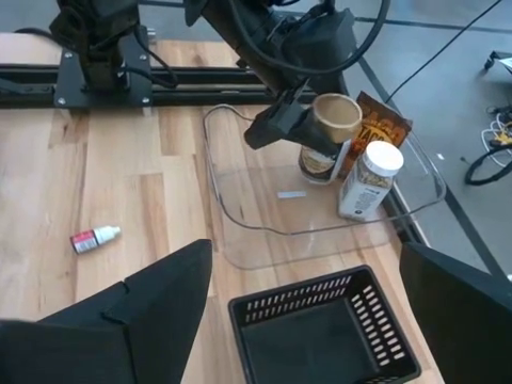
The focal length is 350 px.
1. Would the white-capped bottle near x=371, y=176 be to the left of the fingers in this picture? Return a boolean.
false
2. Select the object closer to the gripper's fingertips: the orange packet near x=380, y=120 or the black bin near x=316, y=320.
the black bin
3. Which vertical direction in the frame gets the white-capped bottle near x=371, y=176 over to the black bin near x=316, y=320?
down
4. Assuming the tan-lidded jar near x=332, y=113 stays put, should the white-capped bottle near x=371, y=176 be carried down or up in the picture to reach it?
up
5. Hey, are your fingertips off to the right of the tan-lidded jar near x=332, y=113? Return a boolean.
false
